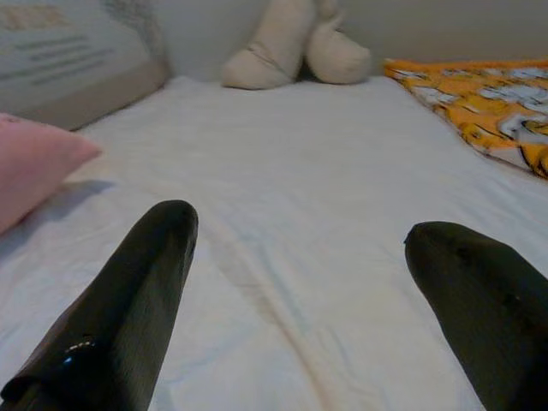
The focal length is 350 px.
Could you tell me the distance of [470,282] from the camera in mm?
74

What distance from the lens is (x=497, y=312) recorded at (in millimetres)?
67

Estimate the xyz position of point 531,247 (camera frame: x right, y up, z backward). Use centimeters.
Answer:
(26.4, -4.7, -35.5)

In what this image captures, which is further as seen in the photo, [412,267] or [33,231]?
[33,231]

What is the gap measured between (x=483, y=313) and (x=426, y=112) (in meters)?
0.80

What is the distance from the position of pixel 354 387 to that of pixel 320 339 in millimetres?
43

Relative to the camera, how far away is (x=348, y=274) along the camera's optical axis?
1.100 ft

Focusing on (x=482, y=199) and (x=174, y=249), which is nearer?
(x=174, y=249)

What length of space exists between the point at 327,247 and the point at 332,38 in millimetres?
827

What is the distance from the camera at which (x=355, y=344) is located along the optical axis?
269 millimetres

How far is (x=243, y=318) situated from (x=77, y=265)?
0.19m

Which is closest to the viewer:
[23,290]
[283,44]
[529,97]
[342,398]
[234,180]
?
[342,398]

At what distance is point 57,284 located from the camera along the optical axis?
333mm

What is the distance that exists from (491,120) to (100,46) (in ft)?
2.95

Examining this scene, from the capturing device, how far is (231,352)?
0.27m

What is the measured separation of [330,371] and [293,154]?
407mm

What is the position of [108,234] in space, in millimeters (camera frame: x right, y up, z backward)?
(-194, -38, -407)

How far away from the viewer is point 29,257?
37.0 centimetres

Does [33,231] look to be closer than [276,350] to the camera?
No

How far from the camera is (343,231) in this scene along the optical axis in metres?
0.40

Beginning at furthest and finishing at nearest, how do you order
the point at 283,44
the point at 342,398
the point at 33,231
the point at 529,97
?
the point at 283,44
the point at 529,97
the point at 33,231
the point at 342,398

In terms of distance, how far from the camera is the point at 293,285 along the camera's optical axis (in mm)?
324

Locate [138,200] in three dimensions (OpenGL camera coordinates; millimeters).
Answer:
(-186, 2, -477)
